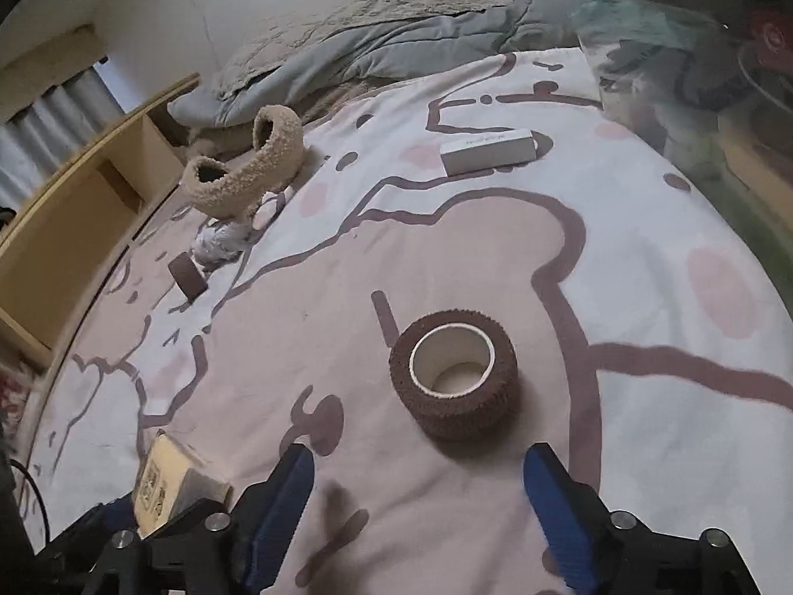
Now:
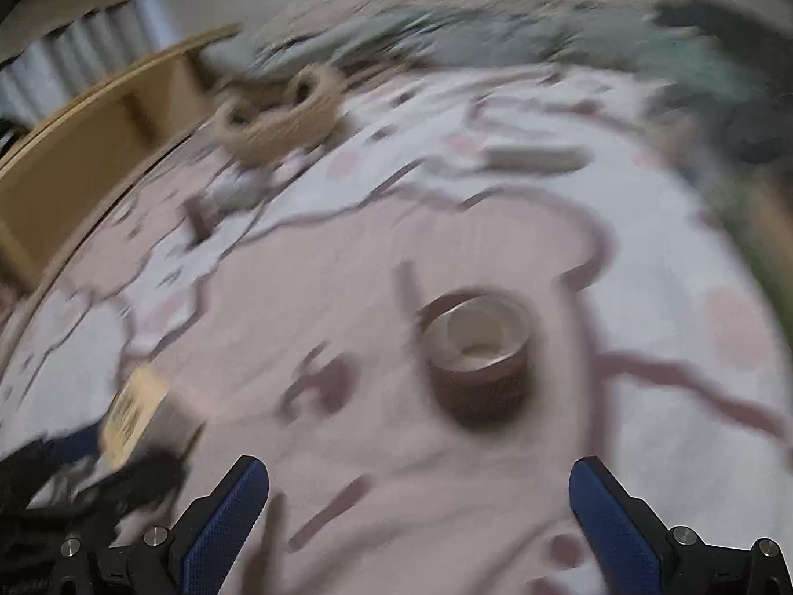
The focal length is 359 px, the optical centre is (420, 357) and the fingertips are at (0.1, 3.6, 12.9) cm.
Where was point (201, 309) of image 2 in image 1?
[202, 367]
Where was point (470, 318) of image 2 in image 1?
[443, 342]
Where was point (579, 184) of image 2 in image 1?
[543, 172]
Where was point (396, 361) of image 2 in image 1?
[377, 397]
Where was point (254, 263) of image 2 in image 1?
[243, 314]
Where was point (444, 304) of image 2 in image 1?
[420, 329]
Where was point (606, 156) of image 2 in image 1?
[566, 137]
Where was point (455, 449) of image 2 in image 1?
[445, 475]
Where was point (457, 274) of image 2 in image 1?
[433, 291]
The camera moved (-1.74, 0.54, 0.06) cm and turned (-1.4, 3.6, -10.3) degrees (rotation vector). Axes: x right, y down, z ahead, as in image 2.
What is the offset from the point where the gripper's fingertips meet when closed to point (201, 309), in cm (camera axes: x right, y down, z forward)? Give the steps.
Same point in image 1: (202, 367)
Lens distortion: large, but it has little effect on this depth
With the camera's turn undone = (202, 367) rotated by (1.4, -3.6, 10.3) degrees = (172, 316)
Disparity in x = 172 − 201 = -29 px
Pixels from centre = 172 − 420 = -248 px
Depth = (focal length × move right − pixels from centre × move ahead) / disparity = (359 × (-1.74) − (-248) × 0.06) / (-29) = (-624.66 − (-14.88)) / (-29) = -609.78 / (-29) = 21.0 cm
Right of the camera ≈ -14.9 cm
Down from the camera ≈ -3.3 cm
From the fingertips = (right, down, depth) − fingertips = (-14.9, -3.3, 21.0) − (0.1, 3.6, 12.9) = (-15.0, -6.9, 8.1) cm
Would closing now pinch that exact spot? no
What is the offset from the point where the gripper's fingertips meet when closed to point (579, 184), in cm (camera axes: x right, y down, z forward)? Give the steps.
Same point in image 1: (543, 172)
Lens distortion: too large to triangulate
Estimated depth ≈ 19.9 cm
Right of the camera ≈ 10.5 cm
Down from the camera ≈ -11.4 cm
From the fingertips = (right, down, depth) − fingertips = (10.5, -11.4, 19.9) − (0.1, 3.6, 12.9) = (10.4, -15.0, 7.0) cm
Would closing now pinch that exact spot? no
